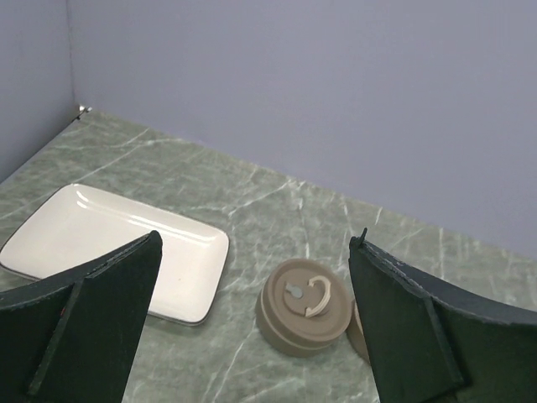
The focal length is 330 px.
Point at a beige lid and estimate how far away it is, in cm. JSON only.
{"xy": [303, 308], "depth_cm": 40.5}
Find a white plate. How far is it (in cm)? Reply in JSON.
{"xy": [85, 222], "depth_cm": 44.1}
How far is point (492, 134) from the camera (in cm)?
57.7
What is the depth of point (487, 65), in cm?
50.5
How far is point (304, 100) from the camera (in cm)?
58.5
